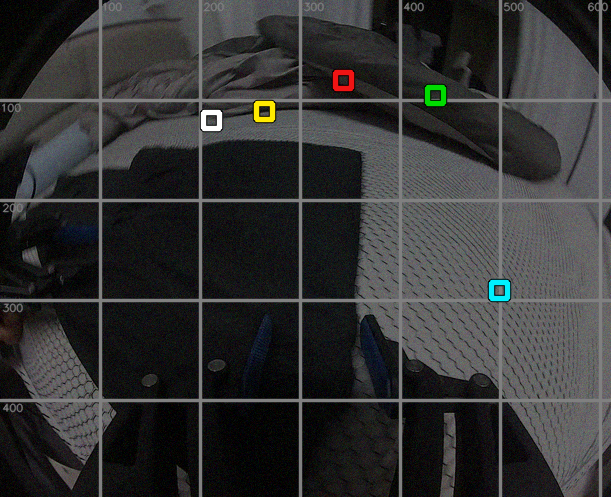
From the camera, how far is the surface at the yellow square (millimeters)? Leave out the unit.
517

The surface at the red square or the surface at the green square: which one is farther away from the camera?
surface at the red square

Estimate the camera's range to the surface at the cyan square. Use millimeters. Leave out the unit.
153

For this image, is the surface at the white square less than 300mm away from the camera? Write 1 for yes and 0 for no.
0

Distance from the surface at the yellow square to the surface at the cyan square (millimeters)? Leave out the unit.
629

